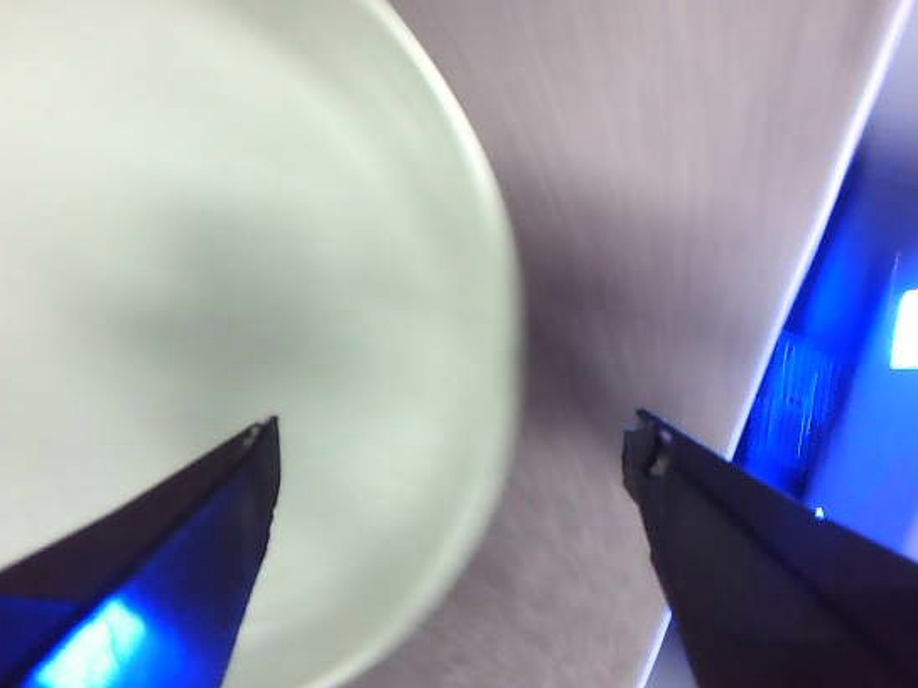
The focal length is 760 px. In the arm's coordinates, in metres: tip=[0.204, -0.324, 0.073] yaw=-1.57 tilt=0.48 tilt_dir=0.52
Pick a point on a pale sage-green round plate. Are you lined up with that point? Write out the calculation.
Pale sage-green round plate: at (205, 211)
Going straight down, the gripper lands at: (522, 400)
Offset right in the picture ~ -0.085 m
Offset up in the picture ~ 0.051 m
Picture right, in the arm's axes = (cos(yaw), sin(yaw)) = (cos(-1.57), sin(-1.57)) = (0.001, -1.000)
Picture up, in the arm's axes = (-sin(yaw), cos(yaw)) = (1.000, 0.001)
Move = offset right * picture right + offset up * picture up = -0.085 * (0.001, -1.000) + 0.051 * (1.000, 0.001) = (0.051, 0.085) m
New position = tip + move = (0.204, -0.324) + (0.051, 0.085) = (0.255, -0.239) m
Distance to move = sqrt(0.051**2 + 0.085**2) = 0.099 m
Lined up (within 0.02 m)? 0.099 >= 0.02, so no
